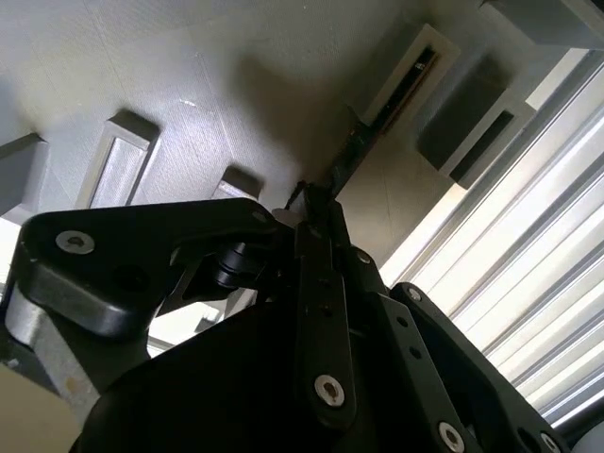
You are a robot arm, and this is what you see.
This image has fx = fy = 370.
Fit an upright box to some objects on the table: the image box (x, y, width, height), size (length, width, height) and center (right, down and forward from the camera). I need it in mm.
1. gray slotted block: [418, 59, 116, 130], [41, 19, 22], [65, -39, 140] mm
2. gray slotted block: [348, 25, 113, 101], [35, 17, 23], [34, -52, 131] mm

